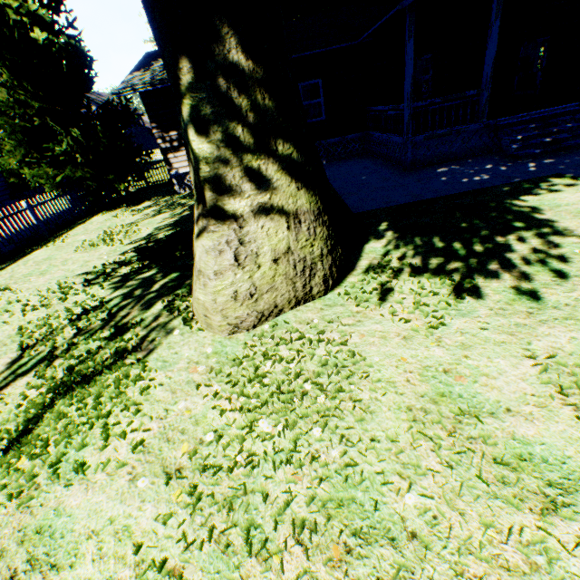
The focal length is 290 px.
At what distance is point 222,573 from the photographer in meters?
2.01

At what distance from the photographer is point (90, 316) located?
5449 millimetres

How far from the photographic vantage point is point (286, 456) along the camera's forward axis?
255 cm

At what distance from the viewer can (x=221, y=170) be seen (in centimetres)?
369

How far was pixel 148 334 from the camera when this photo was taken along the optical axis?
466 centimetres

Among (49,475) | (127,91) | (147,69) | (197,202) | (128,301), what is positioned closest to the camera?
(49,475)

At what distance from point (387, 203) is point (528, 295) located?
480 centimetres

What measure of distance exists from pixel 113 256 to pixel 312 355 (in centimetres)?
739

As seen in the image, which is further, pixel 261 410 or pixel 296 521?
pixel 261 410

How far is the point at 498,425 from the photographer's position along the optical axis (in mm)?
2502

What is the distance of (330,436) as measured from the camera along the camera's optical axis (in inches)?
106

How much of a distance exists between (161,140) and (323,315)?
45.9ft

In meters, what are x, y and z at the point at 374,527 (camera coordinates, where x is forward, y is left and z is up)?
(2.07, -0.60, -1.70)

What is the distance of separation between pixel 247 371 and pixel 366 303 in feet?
6.50

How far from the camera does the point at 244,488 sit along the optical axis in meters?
2.39

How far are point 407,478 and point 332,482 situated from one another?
60 centimetres

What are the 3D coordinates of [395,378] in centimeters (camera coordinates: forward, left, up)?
(310, -113, -94)

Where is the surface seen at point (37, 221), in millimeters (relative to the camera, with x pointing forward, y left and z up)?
(11805, 10274, 2785)

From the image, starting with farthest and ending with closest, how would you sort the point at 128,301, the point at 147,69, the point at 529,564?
the point at 147,69
the point at 128,301
the point at 529,564

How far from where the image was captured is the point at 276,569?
6.48 feet

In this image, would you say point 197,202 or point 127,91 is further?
point 127,91

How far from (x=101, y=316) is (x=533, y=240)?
25.6 feet

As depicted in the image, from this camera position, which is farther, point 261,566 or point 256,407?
point 256,407
